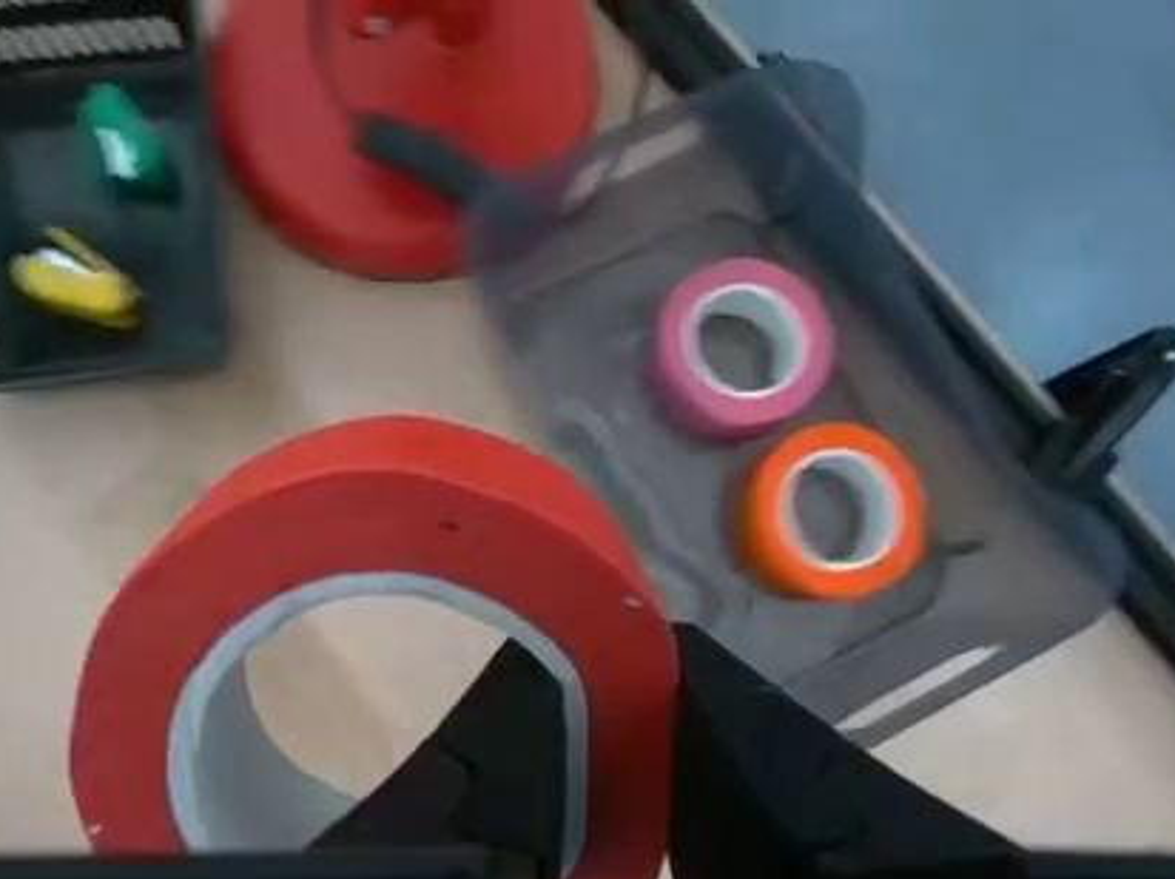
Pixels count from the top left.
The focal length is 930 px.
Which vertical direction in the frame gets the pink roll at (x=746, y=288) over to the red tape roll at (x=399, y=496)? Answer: Down.
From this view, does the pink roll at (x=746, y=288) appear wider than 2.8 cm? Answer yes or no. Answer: Yes.
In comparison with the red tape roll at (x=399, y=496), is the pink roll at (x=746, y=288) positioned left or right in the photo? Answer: Right.
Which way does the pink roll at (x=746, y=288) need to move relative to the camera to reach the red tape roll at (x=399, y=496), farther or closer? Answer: Closer.
